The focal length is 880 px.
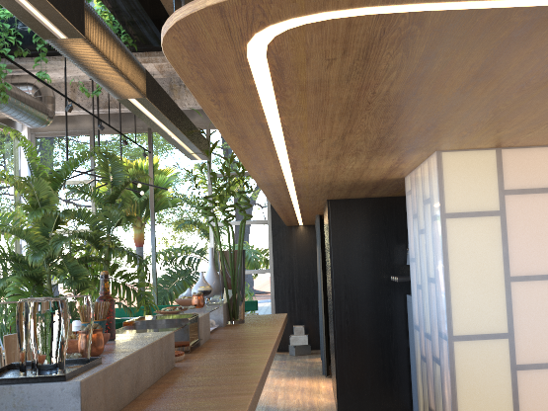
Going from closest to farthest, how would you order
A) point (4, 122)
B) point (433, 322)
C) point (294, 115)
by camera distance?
point (294, 115) → point (433, 322) → point (4, 122)

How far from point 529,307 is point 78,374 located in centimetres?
288

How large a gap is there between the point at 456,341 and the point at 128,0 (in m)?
5.28

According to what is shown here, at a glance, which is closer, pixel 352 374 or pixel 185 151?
pixel 185 151

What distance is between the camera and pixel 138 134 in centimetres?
1484

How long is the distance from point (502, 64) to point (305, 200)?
223 inches

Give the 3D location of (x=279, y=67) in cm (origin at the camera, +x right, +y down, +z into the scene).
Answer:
(2, -39, 248)

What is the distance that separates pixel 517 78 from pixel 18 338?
169 cm

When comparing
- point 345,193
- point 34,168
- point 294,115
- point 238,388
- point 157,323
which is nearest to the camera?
point 238,388

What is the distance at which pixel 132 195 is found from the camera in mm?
14784

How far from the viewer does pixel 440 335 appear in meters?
4.88

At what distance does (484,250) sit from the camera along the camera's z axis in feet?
15.2

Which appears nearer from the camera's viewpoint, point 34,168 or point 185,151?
point 185,151

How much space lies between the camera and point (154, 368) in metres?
3.36

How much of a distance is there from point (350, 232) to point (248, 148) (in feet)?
13.5

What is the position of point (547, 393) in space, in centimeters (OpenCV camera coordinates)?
(145, 99, 459)

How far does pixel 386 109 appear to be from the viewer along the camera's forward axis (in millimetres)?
3265

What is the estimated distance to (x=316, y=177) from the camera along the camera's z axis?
5928 mm

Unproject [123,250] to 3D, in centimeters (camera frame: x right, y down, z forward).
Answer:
(-188, 56, 1123)

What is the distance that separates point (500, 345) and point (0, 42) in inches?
292

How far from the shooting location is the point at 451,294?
15.2ft

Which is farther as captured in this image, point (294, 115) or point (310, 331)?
point (310, 331)

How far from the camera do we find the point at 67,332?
2401mm
